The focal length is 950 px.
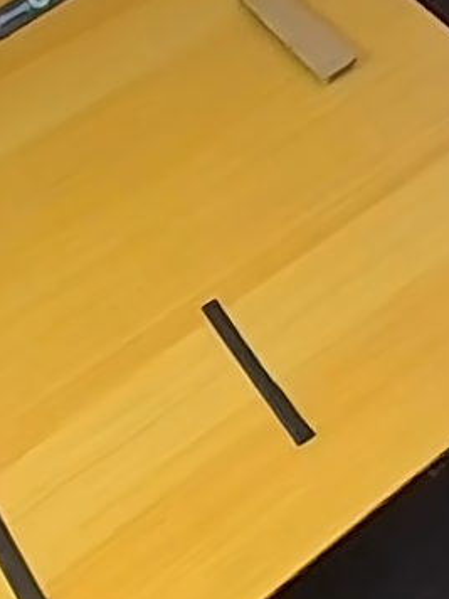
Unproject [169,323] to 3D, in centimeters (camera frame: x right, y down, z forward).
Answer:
(-2.8, 1.2, 48.6)

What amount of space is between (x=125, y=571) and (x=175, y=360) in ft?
0.325

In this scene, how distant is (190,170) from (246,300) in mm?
81

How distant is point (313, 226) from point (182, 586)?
199mm

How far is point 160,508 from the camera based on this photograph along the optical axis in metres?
0.453

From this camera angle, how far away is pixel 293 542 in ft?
1.526

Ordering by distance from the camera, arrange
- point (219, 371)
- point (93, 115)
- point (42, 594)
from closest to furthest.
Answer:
point (42, 594), point (219, 371), point (93, 115)

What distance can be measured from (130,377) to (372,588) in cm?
16.9

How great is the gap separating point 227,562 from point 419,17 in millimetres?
333

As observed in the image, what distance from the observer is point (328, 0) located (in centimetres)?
56.7

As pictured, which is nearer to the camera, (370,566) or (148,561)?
(148,561)

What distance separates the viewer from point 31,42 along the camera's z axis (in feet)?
1.838

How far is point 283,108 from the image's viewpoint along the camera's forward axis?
0.544 meters

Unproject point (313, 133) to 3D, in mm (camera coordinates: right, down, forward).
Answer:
(52, -96, 541)

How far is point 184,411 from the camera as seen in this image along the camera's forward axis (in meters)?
0.467

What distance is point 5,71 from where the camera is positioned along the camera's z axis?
21.73 inches

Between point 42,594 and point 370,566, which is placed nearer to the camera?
point 42,594

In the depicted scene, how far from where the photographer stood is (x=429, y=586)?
50.7cm

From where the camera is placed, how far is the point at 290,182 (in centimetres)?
53.2

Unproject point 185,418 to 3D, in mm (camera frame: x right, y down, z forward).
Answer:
(-19, 56, 466)

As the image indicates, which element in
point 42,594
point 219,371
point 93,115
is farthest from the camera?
point 93,115

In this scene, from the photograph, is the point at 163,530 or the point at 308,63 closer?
the point at 163,530

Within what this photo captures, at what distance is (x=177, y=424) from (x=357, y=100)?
21.9cm
